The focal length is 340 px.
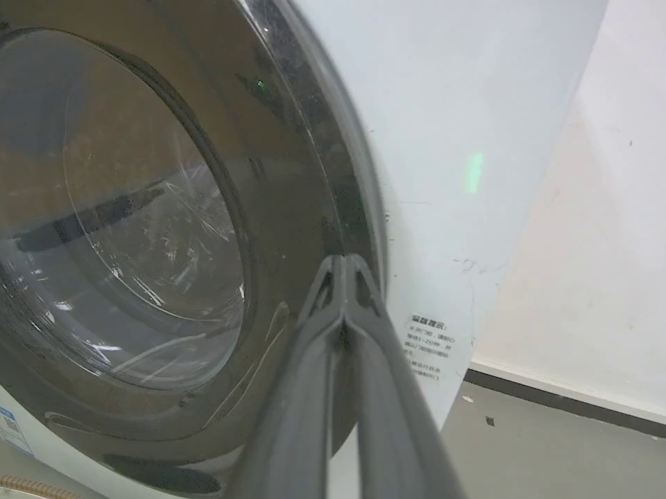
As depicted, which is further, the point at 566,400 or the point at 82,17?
the point at 566,400

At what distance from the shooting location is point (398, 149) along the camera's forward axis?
181 mm

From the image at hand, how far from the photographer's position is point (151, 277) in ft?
1.084

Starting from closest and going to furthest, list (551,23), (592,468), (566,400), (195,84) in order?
(551,23) < (195,84) < (592,468) < (566,400)

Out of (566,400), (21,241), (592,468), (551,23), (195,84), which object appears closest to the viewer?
(551,23)

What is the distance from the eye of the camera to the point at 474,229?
185 millimetres

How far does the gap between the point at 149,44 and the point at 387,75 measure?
0.419 ft

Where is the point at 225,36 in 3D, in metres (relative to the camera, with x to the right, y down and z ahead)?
(-0.052, -0.102, 0.160)

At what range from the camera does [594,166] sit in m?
0.554

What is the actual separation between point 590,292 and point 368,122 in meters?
0.685

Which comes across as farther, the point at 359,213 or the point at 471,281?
the point at 471,281

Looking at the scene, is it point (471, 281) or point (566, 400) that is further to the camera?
point (566, 400)

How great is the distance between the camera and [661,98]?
48.5cm

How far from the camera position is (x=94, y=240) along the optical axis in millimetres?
330

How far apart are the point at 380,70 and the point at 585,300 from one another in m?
0.703

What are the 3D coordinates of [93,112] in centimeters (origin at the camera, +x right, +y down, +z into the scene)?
(-18.3, -10.5, 25.4)

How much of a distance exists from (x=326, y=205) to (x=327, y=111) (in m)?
0.045

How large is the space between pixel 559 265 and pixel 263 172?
66.0cm

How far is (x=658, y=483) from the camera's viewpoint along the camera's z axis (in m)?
0.631

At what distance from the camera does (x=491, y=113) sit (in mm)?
162

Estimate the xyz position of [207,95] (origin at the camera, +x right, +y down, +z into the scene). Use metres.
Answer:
(-0.067, -0.081, 0.178)

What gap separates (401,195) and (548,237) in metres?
0.567

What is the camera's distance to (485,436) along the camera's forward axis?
2.276 ft
